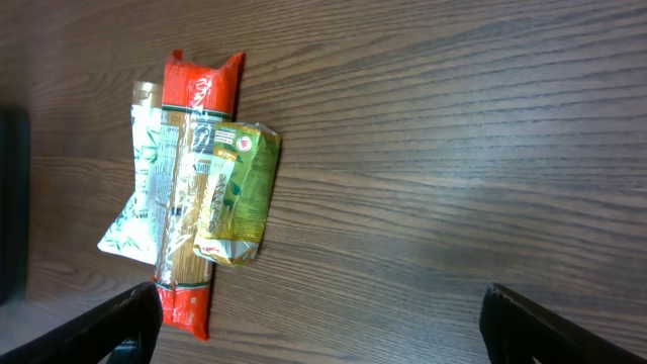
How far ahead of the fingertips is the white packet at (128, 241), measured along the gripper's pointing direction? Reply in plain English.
0.249 m.
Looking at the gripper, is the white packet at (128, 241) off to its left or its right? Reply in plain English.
My answer: left.
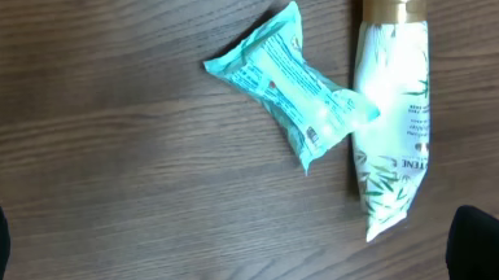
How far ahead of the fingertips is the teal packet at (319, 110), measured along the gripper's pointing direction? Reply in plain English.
0.215 m.
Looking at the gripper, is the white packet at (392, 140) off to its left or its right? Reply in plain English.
My answer: right.
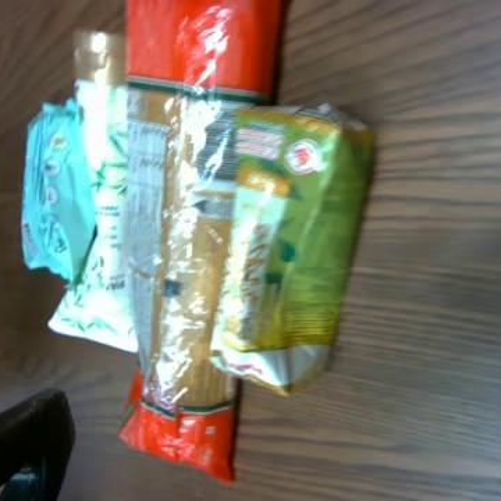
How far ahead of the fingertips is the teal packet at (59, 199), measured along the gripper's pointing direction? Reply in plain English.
0.208 m.
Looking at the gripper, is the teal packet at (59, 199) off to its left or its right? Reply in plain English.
My answer: left.
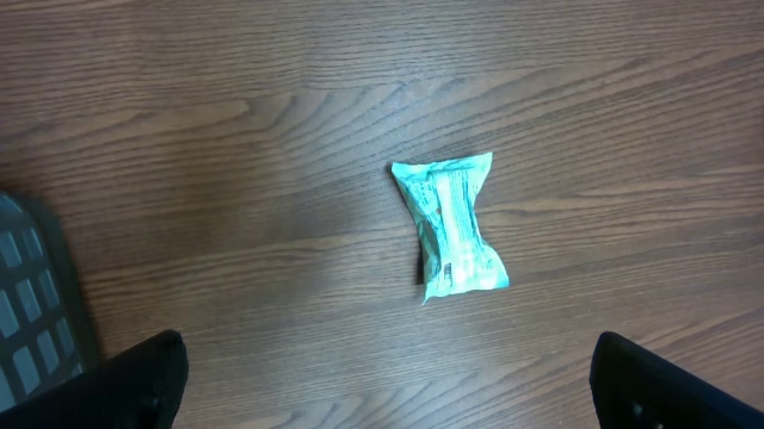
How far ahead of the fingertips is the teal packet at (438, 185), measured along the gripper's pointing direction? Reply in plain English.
0.243 m.
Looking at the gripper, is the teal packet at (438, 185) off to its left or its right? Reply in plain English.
My answer: right.
